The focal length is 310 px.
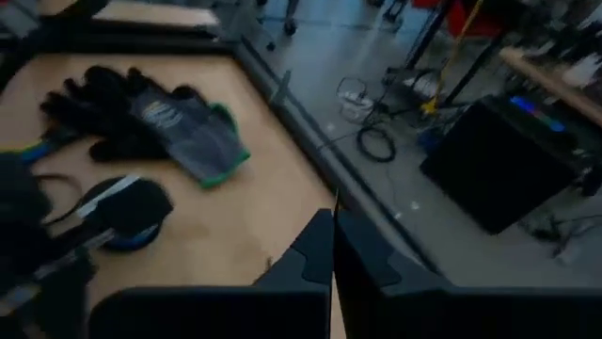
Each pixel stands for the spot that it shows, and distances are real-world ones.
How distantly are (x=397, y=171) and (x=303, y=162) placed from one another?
1610 millimetres

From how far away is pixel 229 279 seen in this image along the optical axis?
0.32 metres

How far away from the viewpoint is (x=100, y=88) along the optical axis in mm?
379

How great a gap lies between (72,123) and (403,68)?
2731mm

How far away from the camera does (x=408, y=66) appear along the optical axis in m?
2.70

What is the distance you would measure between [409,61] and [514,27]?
0.81 meters

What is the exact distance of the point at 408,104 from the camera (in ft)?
8.42

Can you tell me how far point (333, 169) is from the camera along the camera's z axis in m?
0.46

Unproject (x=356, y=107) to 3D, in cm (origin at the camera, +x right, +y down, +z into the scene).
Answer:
(38.4, -45.9, 225.7)

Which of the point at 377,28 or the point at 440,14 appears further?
the point at 377,28

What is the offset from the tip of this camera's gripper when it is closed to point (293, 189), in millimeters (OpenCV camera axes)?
(-26, 9, 323)

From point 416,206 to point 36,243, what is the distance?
1853 mm

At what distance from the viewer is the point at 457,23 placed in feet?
7.81

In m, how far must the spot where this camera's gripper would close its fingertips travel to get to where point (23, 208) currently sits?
0.13

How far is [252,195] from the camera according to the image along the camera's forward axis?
1.307 ft

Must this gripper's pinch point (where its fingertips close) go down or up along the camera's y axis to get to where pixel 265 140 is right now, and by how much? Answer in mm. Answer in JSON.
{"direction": "up", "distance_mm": 64}

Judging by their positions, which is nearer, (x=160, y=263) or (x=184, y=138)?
(x=160, y=263)

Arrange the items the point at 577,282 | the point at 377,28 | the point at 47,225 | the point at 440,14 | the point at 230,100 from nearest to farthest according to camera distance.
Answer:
the point at 47,225, the point at 230,100, the point at 577,282, the point at 440,14, the point at 377,28

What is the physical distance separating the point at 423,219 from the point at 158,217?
178.2 cm

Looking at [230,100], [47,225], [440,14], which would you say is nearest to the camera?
[47,225]

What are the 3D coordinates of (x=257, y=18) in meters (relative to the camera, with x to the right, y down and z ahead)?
(-0.405, -1.315, 2.636)

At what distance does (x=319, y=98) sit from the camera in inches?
85.14

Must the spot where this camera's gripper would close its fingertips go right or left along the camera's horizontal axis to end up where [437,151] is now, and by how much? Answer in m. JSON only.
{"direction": "right", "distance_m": 0.821}

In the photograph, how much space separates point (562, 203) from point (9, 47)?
10.450 ft

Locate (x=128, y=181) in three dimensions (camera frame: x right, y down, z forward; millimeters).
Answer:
(-175, 11, 303)

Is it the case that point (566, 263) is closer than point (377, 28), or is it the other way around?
point (566, 263)

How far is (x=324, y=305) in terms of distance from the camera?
0.04 m
